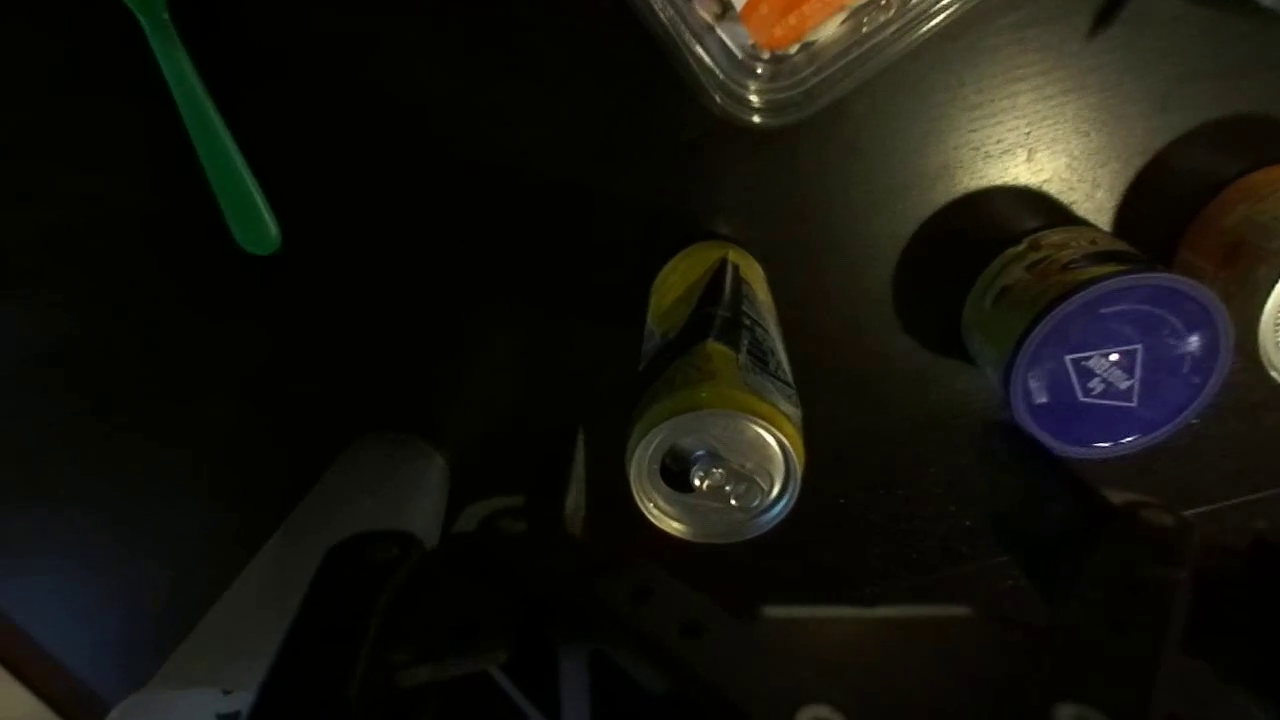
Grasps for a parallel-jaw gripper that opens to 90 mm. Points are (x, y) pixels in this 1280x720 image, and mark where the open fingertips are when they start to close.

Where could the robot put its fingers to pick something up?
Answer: [[600, 435], [832, 410]]

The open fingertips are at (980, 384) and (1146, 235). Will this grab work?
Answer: Yes

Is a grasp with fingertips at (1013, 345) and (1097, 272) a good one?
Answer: No

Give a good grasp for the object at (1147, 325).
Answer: [[993, 391], [1154, 239]]

